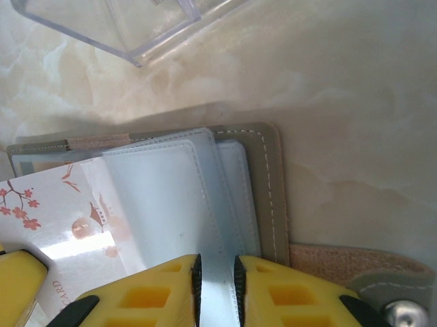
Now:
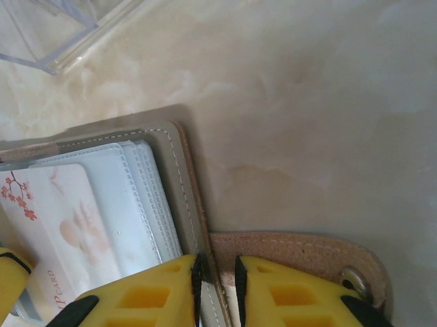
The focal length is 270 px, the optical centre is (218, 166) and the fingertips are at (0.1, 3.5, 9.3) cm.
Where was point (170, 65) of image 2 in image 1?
[277, 65]
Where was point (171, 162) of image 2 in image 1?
[261, 166]
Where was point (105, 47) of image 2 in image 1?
[201, 41]
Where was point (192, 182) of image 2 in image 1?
[281, 189]
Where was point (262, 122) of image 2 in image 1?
[383, 136]
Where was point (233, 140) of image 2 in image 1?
[342, 152]
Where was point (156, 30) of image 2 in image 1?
[267, 26]
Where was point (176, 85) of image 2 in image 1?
[281, 87]
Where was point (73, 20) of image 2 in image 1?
[177, 10]
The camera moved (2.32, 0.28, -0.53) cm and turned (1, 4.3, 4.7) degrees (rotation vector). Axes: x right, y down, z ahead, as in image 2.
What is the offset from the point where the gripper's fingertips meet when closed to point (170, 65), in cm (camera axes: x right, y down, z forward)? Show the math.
Match in image 1: (277, 65)
Lens distortion: small
Without the rotation = (277, 65) rotated by (-1, -4.3, -4.7) degrees = (248, 68)
Parallax in x = 248 - 170 = 78 px
Pixels from centre = 248 - 218 = 30 px
Depth = (focal length * move right - pixels from centre * move ahead) / parallax = (270 * 2.32 - 30 * (-0.53)) / 78 = (626.4 - (-15.9)) / 78 = 642.3 / 78 = 8.2 cm
Right of the camera = (x - centre x) * depth / focal length = (170 - 218) * 8.2 / 270 = -1.5 cm
Down from the camera = (y - centre y) * depth / focal length = (65 - 166) * 8.2 / 270 = -3.1 cm
Offset = (right, down, depth) - fingertips = (-1.5, -3.1, 8.2) - (0.1, 3.5, 9.3) = (-1.6, -6.6, -1.1) cm
Would closing now pinch that exact spot? no
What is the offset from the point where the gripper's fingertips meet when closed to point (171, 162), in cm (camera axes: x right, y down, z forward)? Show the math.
Match in image 1: (261, 166)
Lens distortion: small
Without the rotation = (261, 166) rotated by (-1, -4.3, -4.7) degrees = (241, 168)
Parallax in x = 241 - 171 = 70 px
Pixels from centre = 241 - 218 = 23 px
Depth = (focal length * move right - pixels from centre * move ahead) / parallax = (270 * 2.32 - 23 * (-0.53)) / 70 = (626.4 - (-12.19)) / 70 = 638.59 / 70 = 9.1 cm
Right of the camera = (x - centre x) * depth / focal length = (171 - 218) * 9.1 / 270 = -1.6 cm
Down from the camera = (y - centre y) * depth / focal length = (162 - 166) * 9.1 / 270 = -0.1 cm
Offset = (right, down, depth) - fingertips = (-1.6, -0.1, 9.1) - (0.1, 3.5, 9.3) = (-1.7, -3.6, -0.2) cm
Would closing now pinch that exact spot? no
